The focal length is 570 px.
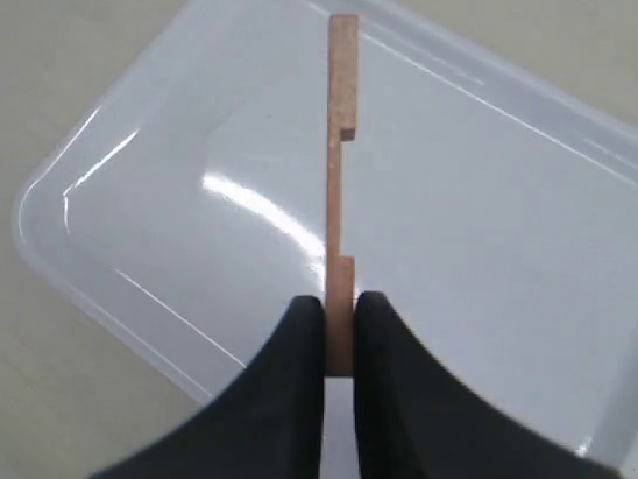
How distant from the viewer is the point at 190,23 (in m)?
0.274

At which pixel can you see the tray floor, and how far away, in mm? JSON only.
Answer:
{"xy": [121, 180], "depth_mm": 252}

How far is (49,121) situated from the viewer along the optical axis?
0.857 ft

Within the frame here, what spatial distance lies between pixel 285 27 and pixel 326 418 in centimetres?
17.9

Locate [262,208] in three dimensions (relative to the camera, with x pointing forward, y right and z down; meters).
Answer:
(0.248, -0.024, -0.014)

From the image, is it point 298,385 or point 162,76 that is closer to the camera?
point 298,385

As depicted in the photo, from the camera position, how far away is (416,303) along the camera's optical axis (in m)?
0.235

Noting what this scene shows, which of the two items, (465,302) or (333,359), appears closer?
(333,359)

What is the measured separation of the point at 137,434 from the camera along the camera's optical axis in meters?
0.224

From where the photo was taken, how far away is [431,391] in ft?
0.261

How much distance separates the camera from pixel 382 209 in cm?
24.7

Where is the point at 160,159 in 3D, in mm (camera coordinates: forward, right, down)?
(255, -71, -36)

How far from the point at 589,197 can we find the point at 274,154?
5.41 inches

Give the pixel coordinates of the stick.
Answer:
[334, 191]

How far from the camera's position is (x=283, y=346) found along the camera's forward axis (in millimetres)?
94

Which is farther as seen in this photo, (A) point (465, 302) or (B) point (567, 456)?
(A) point (465, 302)

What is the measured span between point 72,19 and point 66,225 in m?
0.107

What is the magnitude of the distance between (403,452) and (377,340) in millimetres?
33

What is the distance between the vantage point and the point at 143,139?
0.846ft
